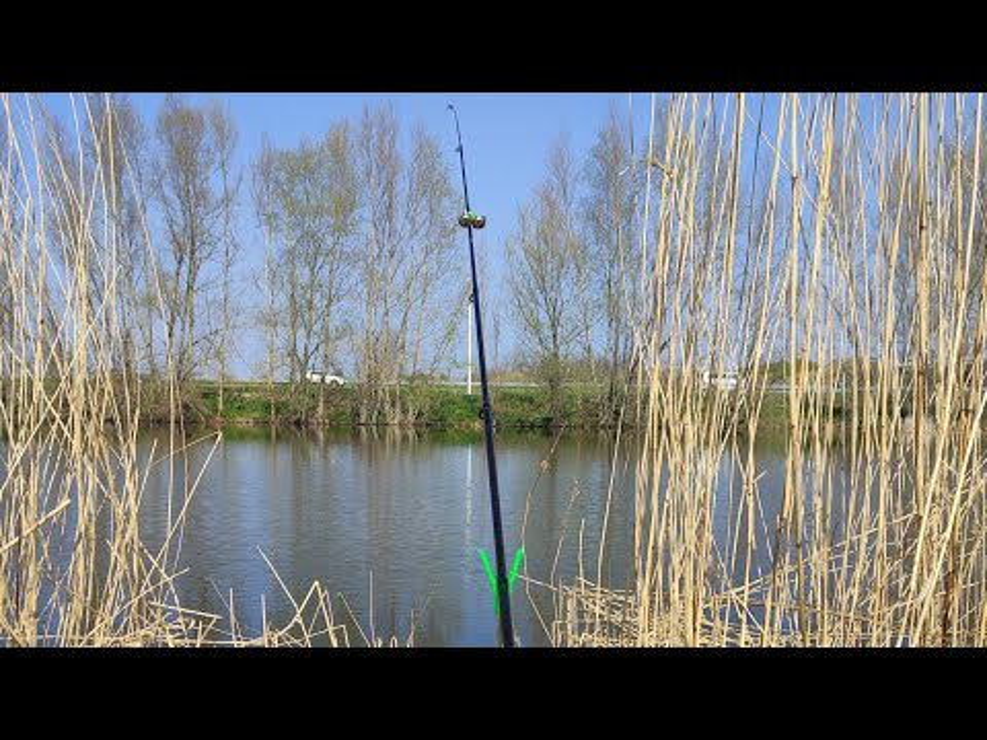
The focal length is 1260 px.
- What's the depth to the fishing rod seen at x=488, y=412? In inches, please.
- 129.4 in
